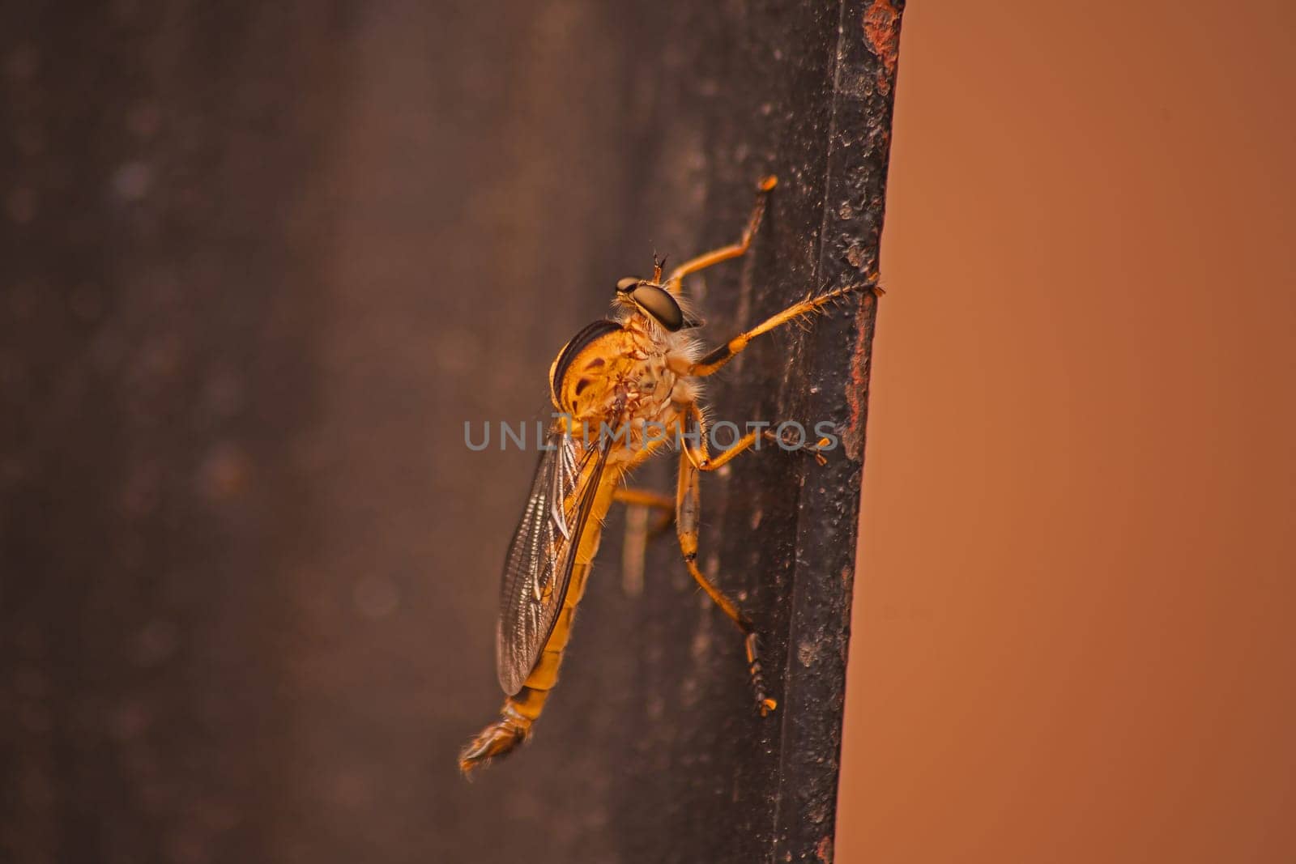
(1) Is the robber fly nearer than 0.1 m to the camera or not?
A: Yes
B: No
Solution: A
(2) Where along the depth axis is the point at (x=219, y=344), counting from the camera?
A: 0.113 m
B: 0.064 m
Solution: B
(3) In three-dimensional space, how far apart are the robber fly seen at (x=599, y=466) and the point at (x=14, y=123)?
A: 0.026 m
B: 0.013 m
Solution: A
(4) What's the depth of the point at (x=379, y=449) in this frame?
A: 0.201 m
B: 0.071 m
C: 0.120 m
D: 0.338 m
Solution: B
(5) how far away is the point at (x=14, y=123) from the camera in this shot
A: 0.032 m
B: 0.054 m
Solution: B
